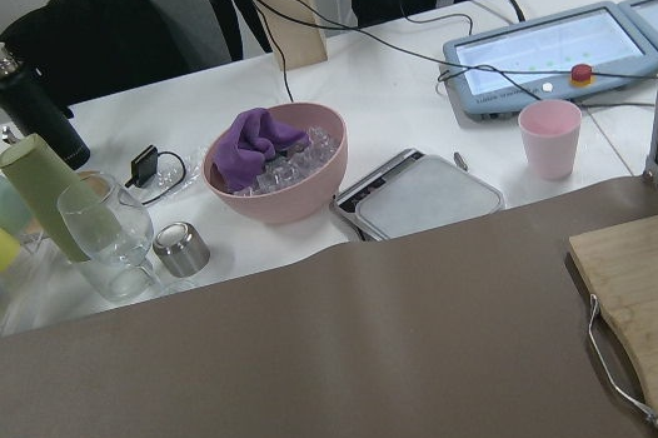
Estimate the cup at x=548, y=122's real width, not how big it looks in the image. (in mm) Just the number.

63

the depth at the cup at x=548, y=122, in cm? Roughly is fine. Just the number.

74

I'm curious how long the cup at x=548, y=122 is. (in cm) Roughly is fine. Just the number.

10

